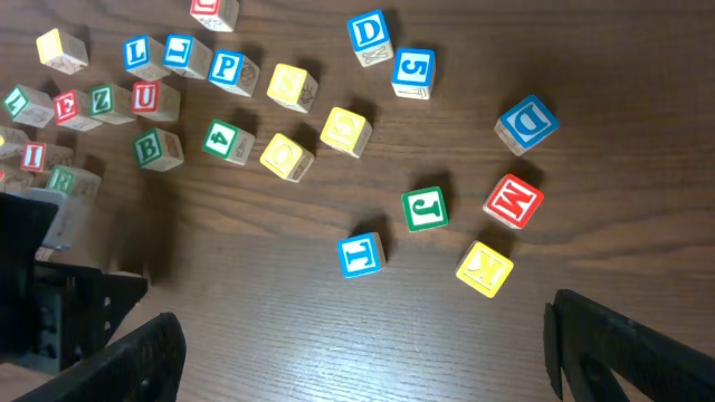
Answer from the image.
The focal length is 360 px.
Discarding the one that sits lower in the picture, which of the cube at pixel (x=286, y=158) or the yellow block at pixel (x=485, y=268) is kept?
the cube

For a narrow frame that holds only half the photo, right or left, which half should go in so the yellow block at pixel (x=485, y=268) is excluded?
left

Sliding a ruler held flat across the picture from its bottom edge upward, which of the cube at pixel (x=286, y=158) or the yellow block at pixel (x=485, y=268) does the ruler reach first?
the yellow block

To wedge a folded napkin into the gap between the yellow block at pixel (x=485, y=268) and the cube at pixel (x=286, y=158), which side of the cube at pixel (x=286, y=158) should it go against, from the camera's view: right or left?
right

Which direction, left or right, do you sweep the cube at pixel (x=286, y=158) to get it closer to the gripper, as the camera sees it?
right

